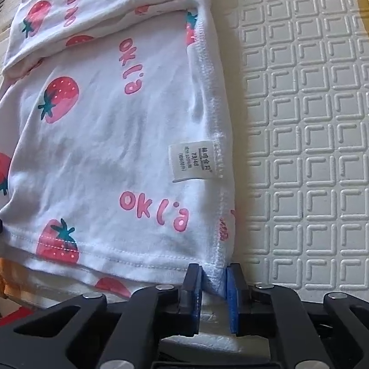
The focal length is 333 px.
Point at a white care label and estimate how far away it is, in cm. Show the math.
Location: (195, 160)
Edge pixels: (190, 142), (195, 178)
Size in pixels = √((195 - 190)² + (178 - 142)²) = 36 px
Real size ≈ 2.0 cm
Distance from the camera = focal length × real size / size in pixels = 333 × 2.0 / 36 = 18.5 cm
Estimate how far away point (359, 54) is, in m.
0.16
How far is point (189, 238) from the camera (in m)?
0.17
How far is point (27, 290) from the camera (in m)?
0.24
